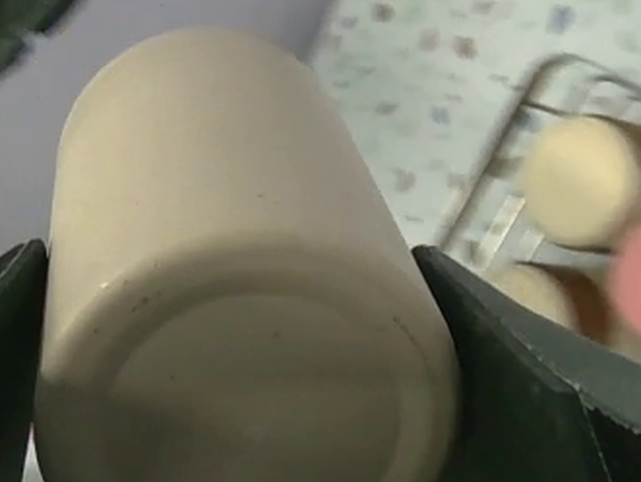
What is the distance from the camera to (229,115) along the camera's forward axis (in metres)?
0.131

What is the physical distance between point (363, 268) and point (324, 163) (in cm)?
2.7

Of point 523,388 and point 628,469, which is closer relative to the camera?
point 628,469

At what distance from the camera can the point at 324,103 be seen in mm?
159

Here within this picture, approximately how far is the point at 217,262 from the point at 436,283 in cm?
4.7

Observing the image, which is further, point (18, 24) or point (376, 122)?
point (376, 122)

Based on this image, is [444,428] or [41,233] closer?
[444,428]

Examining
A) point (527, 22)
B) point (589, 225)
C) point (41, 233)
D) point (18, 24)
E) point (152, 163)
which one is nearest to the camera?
point (152, 163)

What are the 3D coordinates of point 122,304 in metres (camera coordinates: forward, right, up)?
(0.097, -0.026, -0.008)

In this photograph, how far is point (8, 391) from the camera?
116 millimetres

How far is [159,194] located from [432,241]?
1.683ft

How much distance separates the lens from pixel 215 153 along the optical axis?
0.390 feet

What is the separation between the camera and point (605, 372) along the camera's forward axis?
0.090m

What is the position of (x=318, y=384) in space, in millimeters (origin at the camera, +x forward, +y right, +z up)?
(106, -1, -19)

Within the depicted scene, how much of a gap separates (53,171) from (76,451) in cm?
69.2

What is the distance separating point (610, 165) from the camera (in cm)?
36.7

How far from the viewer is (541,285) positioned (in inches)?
15.55

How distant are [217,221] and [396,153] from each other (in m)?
0.563

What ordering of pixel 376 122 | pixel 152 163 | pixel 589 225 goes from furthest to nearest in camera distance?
pixel 376 122 > pixel 589 225 > pixel 152 163

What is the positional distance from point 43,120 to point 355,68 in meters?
0.304

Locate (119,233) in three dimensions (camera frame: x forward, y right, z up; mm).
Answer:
(106, -29, 1)

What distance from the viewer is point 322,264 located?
3.97 inches

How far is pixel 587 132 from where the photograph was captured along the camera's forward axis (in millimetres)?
378
